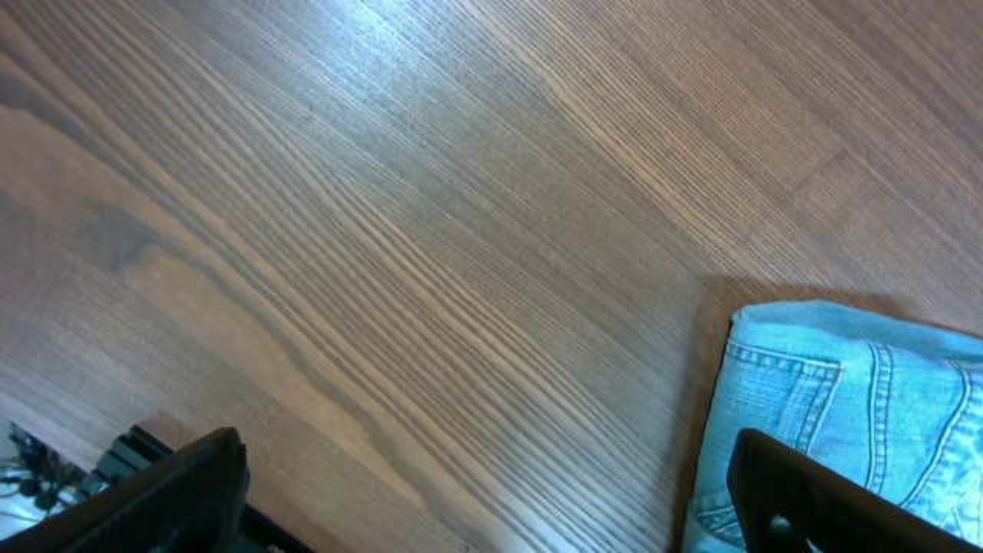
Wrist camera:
How far does the hand have to reach forward to get level with the denim?
around 16.0 cm
How far across, left or right, is the denim from the jaws?
21.1 cm to the right
From this vantage point, how far off is the pocket?
around 29.7 cm
How far apart sideways are the gripper tips and the pocket, and in what direction?
16.9 cm to the right
